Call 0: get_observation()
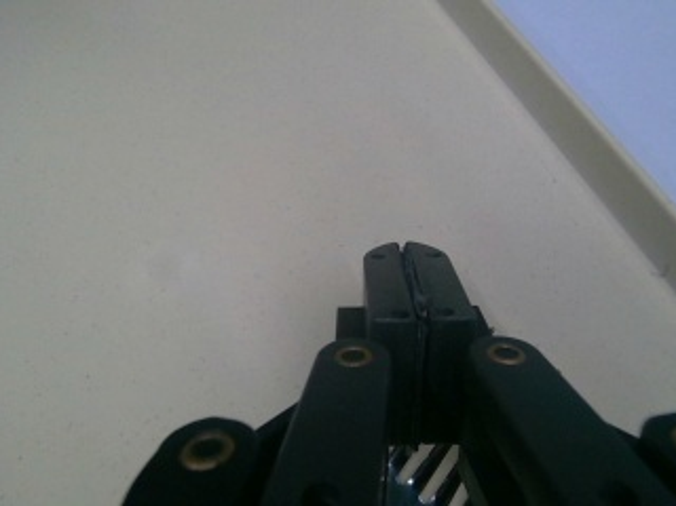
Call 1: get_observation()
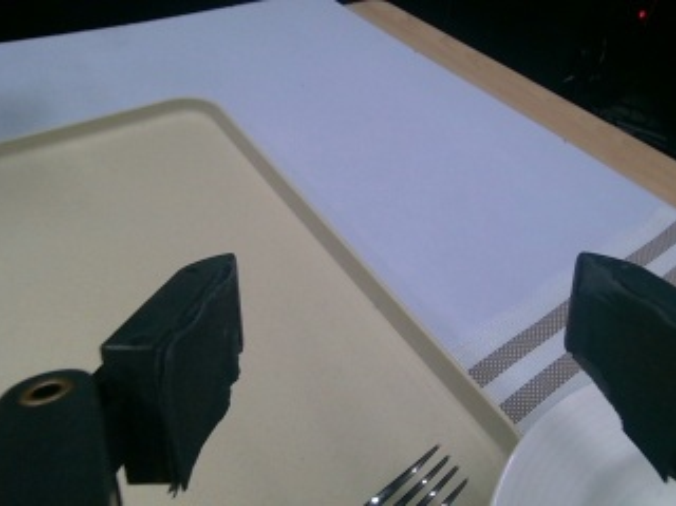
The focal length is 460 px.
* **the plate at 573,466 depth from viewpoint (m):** 0.173
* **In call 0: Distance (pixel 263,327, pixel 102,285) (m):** 0.051
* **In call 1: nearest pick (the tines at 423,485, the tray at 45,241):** tines
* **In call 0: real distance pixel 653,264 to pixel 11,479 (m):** 0.179
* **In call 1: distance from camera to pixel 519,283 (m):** 0.276
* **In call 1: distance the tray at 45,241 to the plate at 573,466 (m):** 0.304
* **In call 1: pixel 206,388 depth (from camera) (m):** 0.075
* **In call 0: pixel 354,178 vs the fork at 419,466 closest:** fork at 419,466
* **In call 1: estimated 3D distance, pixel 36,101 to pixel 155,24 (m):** 0.180
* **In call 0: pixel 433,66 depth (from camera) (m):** 0.162
